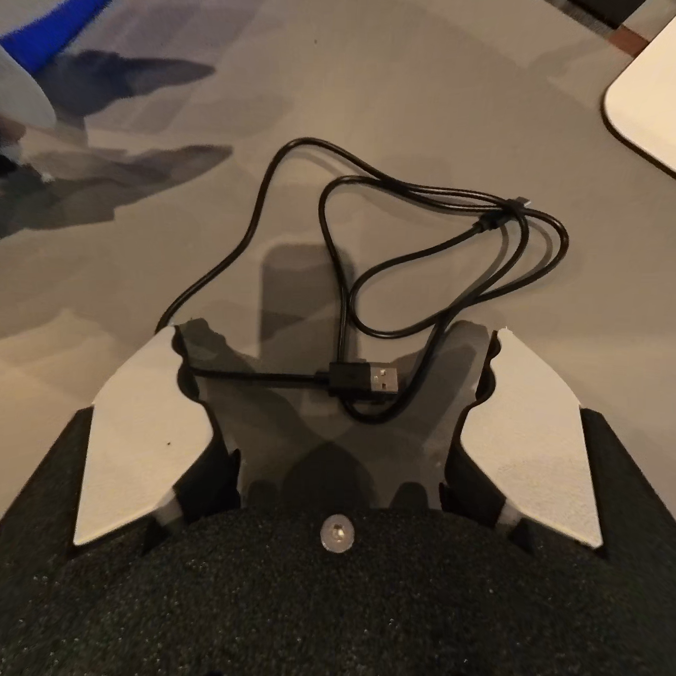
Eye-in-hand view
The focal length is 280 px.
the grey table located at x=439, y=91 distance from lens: 17.7 centimeters
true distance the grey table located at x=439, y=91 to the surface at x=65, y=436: 24.5 centimeters
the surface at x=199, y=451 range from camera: 6.6 centimeters
